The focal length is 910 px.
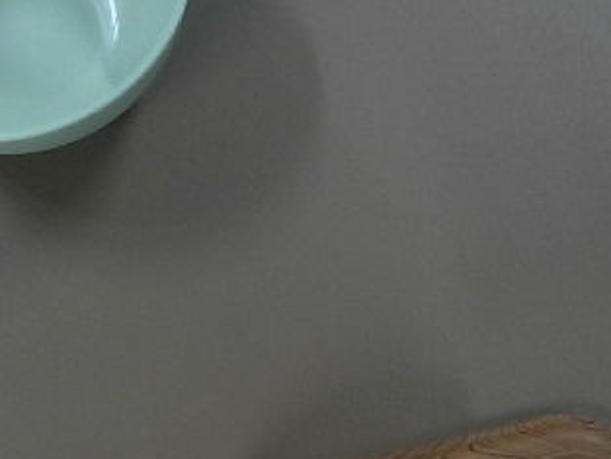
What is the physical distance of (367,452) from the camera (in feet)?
1.044

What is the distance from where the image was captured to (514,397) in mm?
326

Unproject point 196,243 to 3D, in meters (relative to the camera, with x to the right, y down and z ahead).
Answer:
(-0.041, 0.005, 0.339)

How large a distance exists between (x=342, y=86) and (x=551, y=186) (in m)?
0.088

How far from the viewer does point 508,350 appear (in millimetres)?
332

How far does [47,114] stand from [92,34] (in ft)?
0.119

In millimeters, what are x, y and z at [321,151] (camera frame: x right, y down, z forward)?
(6, -30, 351)

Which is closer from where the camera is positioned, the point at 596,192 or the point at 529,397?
the point at 529,397

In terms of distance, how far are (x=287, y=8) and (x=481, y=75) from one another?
8.0 cm

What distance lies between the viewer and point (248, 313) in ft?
1.088

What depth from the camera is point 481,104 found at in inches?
14.16

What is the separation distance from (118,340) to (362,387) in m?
0.090

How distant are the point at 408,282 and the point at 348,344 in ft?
0.107

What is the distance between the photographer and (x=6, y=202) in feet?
1.117

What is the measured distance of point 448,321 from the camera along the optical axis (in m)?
0.334

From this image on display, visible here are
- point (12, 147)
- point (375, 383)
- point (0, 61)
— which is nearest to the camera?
point (12, 147)

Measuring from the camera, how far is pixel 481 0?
373mm

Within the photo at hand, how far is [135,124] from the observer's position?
1.154 feet

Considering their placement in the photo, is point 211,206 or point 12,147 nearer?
point 12,147

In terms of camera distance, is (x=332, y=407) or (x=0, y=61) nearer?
(x=332, y=407)

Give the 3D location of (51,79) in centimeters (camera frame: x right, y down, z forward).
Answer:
(-9.8, -5.8, 34.8)

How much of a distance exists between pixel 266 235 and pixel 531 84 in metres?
0.119

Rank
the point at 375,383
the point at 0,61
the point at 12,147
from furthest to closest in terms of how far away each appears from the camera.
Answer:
the point at 0,61 > the point at 375,383 > the point at 12,147
